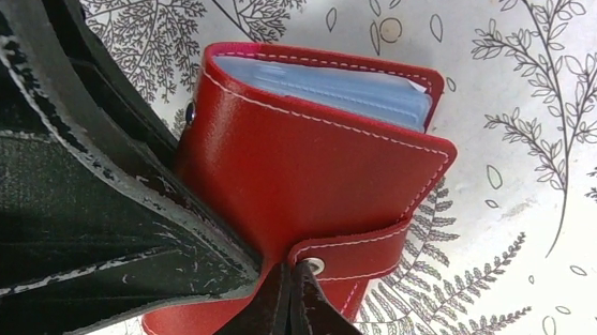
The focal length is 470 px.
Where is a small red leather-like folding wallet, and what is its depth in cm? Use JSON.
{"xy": [315, 176], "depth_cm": 12.8}
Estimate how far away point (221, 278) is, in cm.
13.7
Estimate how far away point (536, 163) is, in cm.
14.9
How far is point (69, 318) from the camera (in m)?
0.118
